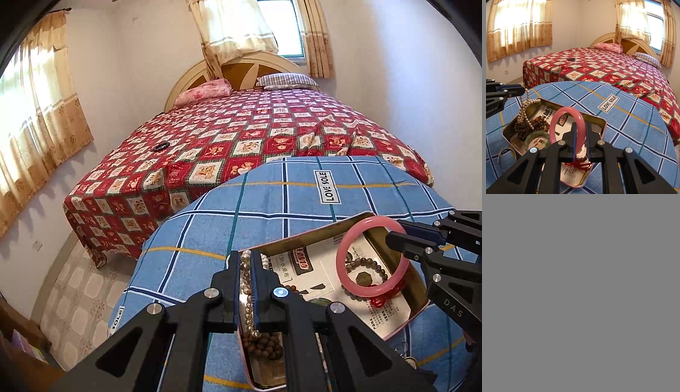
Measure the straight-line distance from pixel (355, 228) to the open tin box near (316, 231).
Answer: 0.067 m
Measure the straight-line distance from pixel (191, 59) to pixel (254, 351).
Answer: 2.531 m
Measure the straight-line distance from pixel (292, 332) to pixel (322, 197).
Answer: 0.275 m
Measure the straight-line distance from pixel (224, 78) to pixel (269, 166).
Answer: 2.047 m
